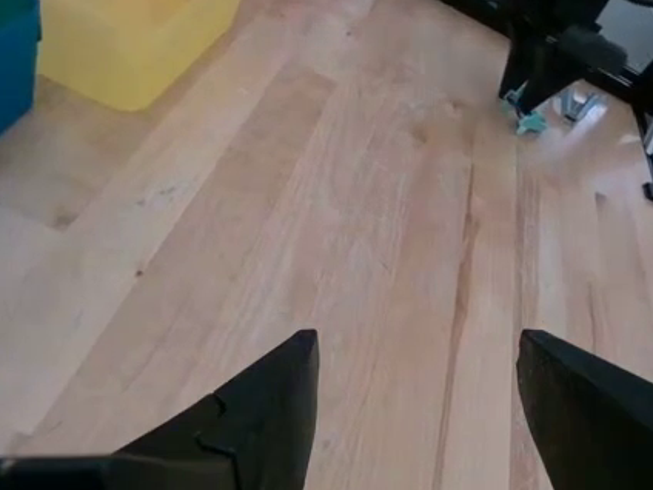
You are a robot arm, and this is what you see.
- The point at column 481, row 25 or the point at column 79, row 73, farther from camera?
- the point at column 481, row 25
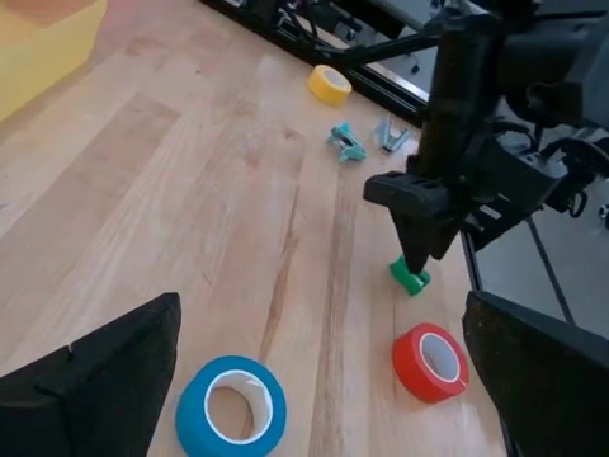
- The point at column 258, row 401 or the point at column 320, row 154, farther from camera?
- the point at column 320, row 154
